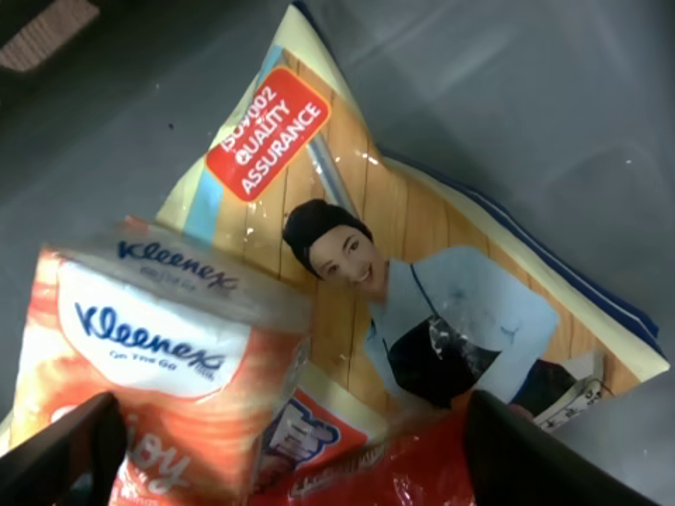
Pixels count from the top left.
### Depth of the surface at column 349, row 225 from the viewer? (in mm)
approximately 102 millimeters

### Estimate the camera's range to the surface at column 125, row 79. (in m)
approximately 0.124 meters

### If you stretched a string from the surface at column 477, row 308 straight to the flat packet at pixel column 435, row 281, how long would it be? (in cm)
approximately 1.2 centimeters

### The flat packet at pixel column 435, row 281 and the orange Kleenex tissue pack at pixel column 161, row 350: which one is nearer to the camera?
the orange Kleenex tissue pack

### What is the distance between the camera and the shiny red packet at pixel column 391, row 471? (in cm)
approximately 10.8 centimeters

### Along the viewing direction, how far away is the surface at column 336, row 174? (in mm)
approximately 100 millimeters

